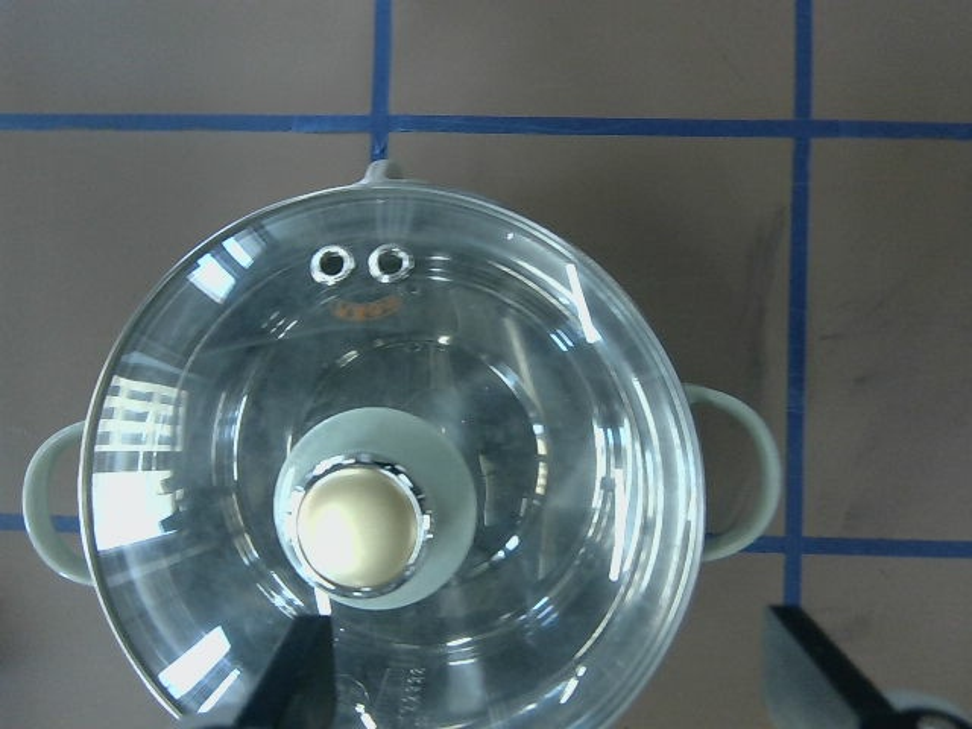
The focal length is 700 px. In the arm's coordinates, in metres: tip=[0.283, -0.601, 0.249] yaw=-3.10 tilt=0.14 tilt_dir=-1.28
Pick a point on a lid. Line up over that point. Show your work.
Lid: at (251, 388)
Spot straight below the gripper: (529, 499)
Gap right in the picture ≈ -0.129 m
Gap up in the picture ≈ 0.056 m
Picture right, in the arm's axes = (cos(yaw), sin(yaw)) = (cos(-3.10), sin(-3.10)) = (-0.999, -0.042)
Picture up, in the arm's axes = (-sin(yaw), cos(yaw)) = (0.042, -0.999)
Move = gap right × picture right + gap up × picture up = -0.129 × (-0.999, -0.042) + 0.056 × (0.042, -0.999) = (0.131, -0.051) m
Goal = tip + move = (0.283, -0.601) + (0.131, -0.051) = (0.414, -0.652) m
Distance to move = √(0.131² + (-0.051)²) = 0.141 m
Already lined up (within 0.02 m)? 0.141 ≥ 0.02, so no
